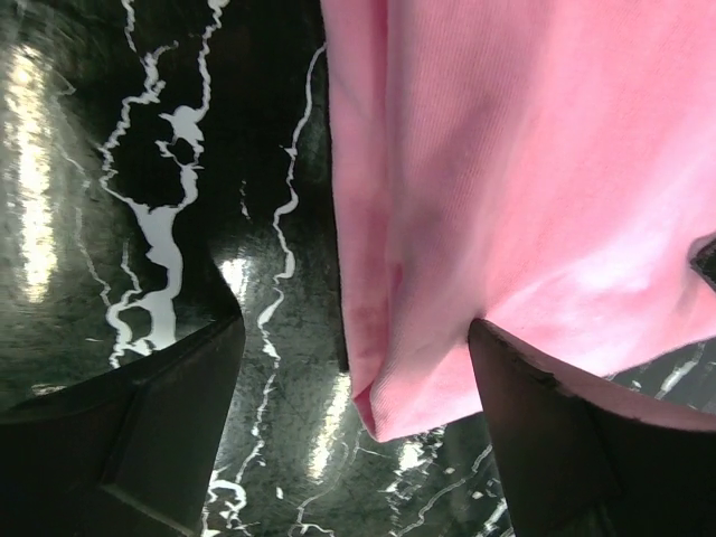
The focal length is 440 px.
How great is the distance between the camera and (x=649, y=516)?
0.062 metres

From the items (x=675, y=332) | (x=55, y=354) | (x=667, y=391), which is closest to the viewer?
(x=55, y=354)

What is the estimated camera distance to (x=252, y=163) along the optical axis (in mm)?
124

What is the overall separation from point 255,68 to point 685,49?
0.401 ft

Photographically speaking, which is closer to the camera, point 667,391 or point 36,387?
point 36,387

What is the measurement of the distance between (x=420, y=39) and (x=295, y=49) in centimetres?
3.6

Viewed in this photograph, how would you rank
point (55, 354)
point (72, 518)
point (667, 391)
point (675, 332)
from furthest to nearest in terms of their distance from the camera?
1. point (667, 391)
2. point (675, 332)
3. point (55, 354)
4. point (72, 518)

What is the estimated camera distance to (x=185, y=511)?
0.105 meters

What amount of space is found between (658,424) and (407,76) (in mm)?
82

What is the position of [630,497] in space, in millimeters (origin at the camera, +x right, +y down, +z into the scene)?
(40, 33, 63)

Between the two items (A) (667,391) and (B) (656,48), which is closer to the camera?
(B) (656,48)

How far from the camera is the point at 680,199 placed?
160 millimetres

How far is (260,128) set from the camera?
4.72 inches

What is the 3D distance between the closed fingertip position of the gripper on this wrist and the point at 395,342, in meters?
0.019

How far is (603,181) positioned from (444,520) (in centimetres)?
24.7

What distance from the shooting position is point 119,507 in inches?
3.03

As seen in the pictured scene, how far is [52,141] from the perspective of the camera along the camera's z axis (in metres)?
0.105

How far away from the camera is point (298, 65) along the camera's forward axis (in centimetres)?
11.4

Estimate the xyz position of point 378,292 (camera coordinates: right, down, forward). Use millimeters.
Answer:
(7, 7, 153)

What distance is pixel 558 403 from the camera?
0.276 ft

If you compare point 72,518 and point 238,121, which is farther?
point 238,121

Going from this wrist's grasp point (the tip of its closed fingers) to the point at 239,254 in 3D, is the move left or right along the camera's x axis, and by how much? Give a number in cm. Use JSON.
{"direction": "left", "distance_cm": 3.6}

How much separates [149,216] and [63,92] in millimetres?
35

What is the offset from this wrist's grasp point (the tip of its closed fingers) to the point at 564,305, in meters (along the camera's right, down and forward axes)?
(0.080, -0.007, 0.016)

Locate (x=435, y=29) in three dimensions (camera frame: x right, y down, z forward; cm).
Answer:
(1.6, -5.2, 9.3)

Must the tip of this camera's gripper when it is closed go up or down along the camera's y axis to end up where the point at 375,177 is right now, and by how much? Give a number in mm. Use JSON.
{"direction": "up", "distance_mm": 47}

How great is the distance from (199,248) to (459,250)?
0.253 feet
